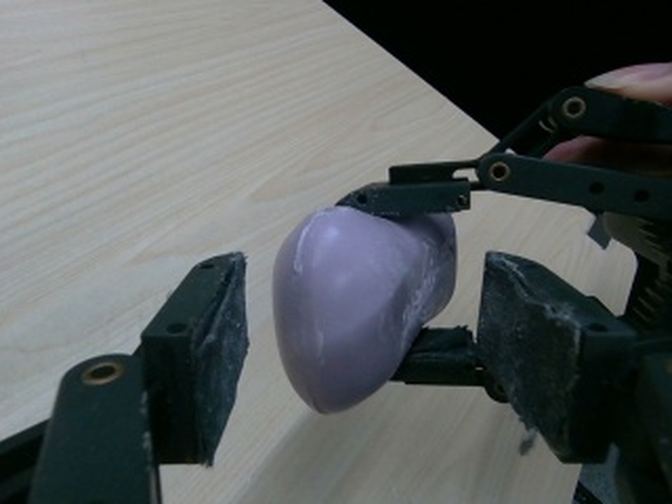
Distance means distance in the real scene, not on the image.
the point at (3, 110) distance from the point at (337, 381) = 27.6 cm.
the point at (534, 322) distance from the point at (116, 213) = 23.7 cm.
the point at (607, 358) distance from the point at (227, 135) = 30.1 cm.
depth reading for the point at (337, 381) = 11.1 cm.
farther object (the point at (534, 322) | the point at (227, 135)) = The point at (227, 135).
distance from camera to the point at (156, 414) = 7.0 cm.
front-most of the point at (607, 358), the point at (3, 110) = The point at (607, 358).
